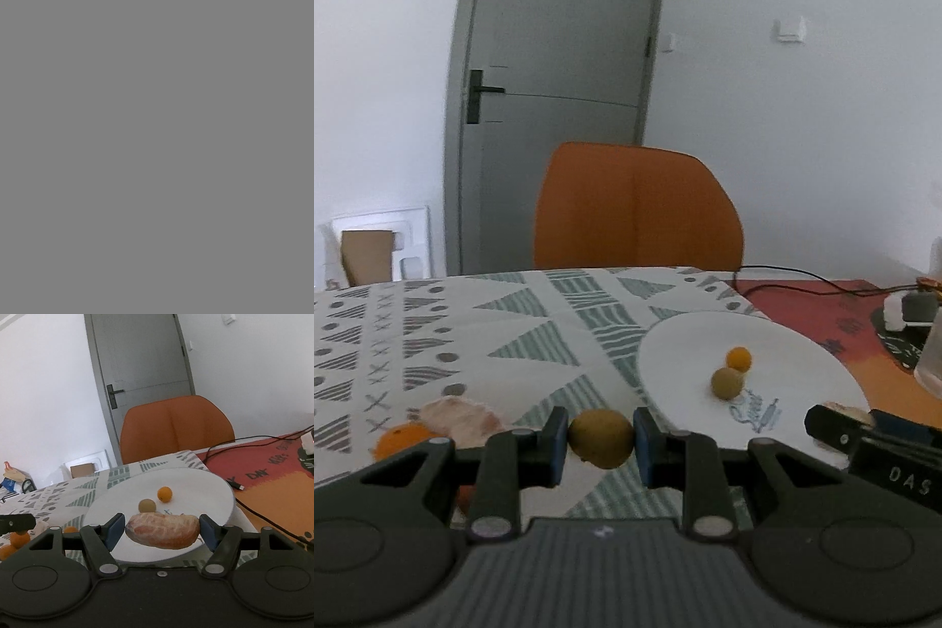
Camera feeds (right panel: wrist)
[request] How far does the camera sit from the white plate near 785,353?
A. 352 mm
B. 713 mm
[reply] A. 352 mm
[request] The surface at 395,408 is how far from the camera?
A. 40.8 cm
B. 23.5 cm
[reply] B. 23.5 cm
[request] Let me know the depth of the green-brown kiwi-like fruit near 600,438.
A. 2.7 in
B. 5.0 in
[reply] B. 5.0 in
